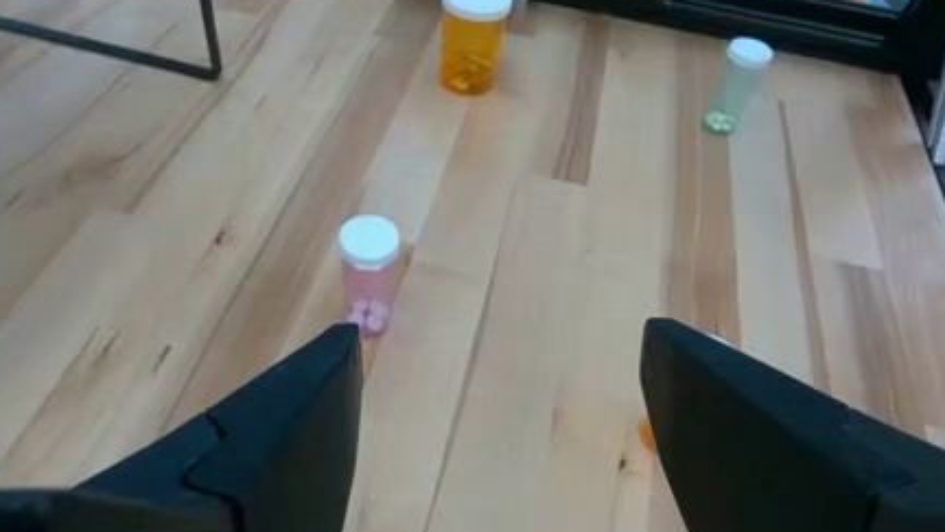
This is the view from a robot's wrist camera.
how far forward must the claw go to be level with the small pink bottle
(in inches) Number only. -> 7.6
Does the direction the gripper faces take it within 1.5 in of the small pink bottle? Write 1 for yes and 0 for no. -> 0
